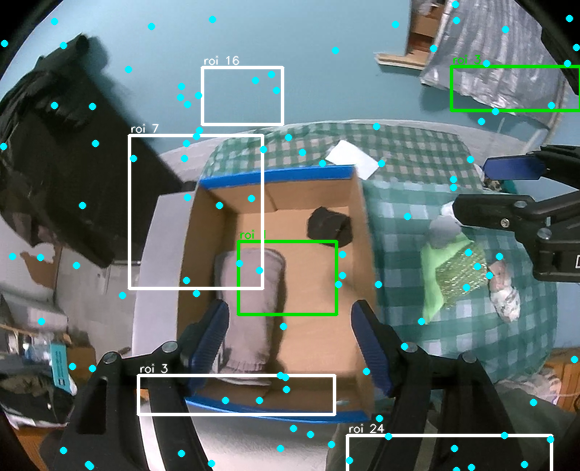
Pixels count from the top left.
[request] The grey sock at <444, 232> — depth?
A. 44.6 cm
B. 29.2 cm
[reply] B. 29.2 cm
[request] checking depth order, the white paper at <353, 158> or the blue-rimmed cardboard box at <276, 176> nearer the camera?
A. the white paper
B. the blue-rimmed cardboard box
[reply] B. the blue-rimmed cardboard box
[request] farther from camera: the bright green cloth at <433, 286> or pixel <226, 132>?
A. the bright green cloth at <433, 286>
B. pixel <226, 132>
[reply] B. pixel <226, 132>
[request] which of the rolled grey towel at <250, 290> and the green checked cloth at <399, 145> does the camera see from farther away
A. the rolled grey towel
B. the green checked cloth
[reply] B. the green checked cloth
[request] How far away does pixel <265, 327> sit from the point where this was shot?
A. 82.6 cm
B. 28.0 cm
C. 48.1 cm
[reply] B. 28.0 cm
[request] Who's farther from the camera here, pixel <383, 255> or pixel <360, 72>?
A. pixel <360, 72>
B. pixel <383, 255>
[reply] A. pixel <360, 72>
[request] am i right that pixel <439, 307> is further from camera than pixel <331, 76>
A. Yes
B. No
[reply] B. No
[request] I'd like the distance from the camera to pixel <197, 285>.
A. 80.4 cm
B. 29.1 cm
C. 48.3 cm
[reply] B. 29.1 cm
